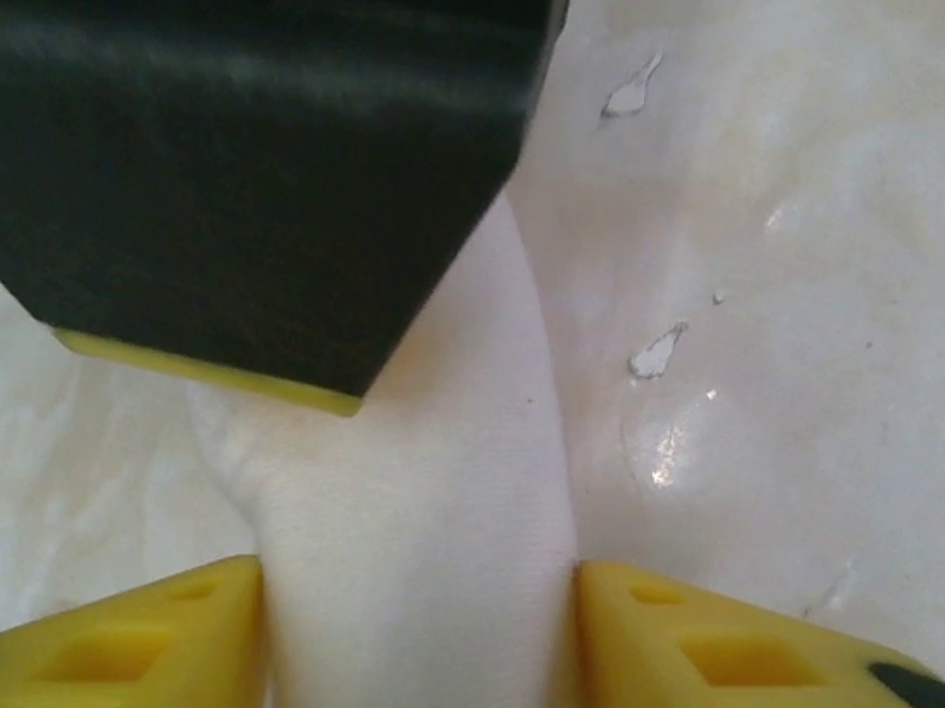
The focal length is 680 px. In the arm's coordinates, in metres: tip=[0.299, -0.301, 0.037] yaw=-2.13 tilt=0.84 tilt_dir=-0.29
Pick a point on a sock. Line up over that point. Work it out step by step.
Sock: pixel (421, 530)
Going straight down, the gripper lands at: (423, 593)
Offset right in the image ≈ 0.002 m
Offset up in the image ≈ 0.007 m
Image right, in the arm's axes = (cos(yaw), sin(yaw)) = (cos(-2.13), sin(-2.13)) = (-0.531, -0.848)
Image up, in the arm's axes = (-sin(yaw), cos(yaw)) = (0.848, -0.531)
Move = offset right · image right + offset up · image up = 0.002 · (-0.531, -0.848) + 0.007 · (0.848, -0.531) = (0.005, -0.005) m
Goal = tip + move = (0.299, -0.301) + (0.005, -0.005) = (0.304, -0.306) m
Length of the move = √(0.005² + (-0.005)²) = 0.007 m
Already lined up (within 0.02 m)? 0.007 < 0.02, so yes
